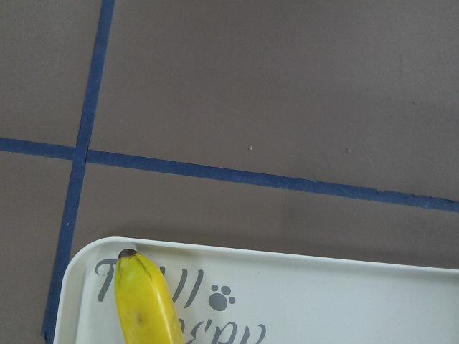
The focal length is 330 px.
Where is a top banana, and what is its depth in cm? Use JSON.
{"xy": [148, 319], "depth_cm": 21.1}
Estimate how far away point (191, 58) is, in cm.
26.6
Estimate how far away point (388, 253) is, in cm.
26.4
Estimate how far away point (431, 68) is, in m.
0.283
